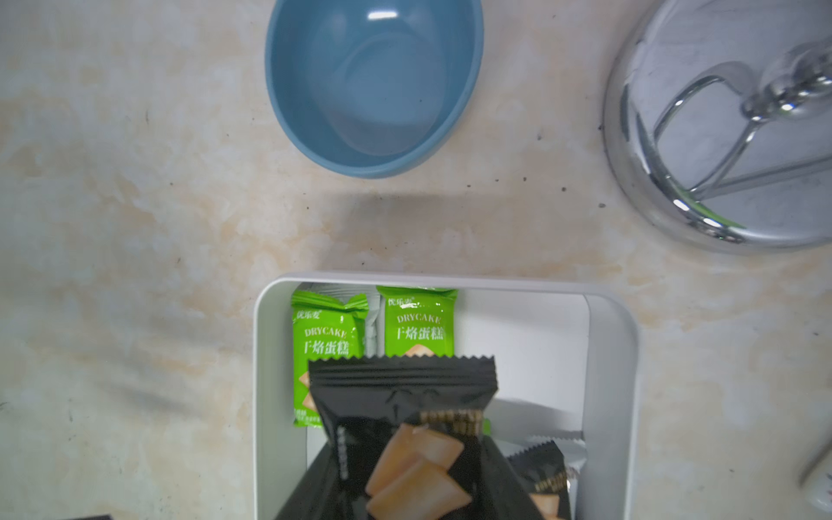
> Would you agree or disagree with calling it a mistake to say the black packet at column 538, row 466 is left of the gripper from the camera's view?
Agree.
> Seen from the wrist camera, if a straight sideways move brings the gripper against the black packet at column 538, row 466, which side of the black packet at column 538, row 466, right or left, gets touched?
Left.
